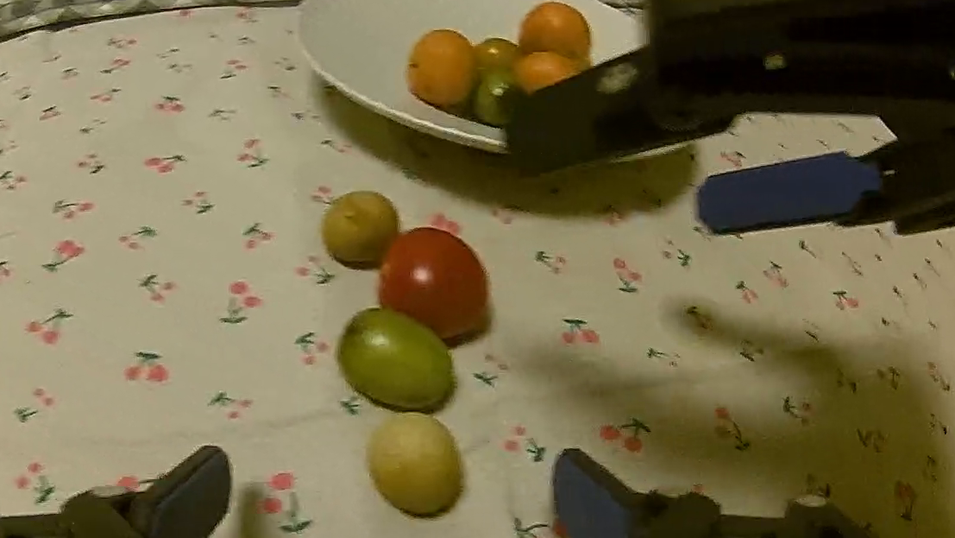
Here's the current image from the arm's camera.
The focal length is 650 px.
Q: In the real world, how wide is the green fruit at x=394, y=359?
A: ~3.7 centimetres
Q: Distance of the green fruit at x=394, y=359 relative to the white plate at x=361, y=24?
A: ~21.6 centimetres
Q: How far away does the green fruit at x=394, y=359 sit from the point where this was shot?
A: ~18.7 centimetres
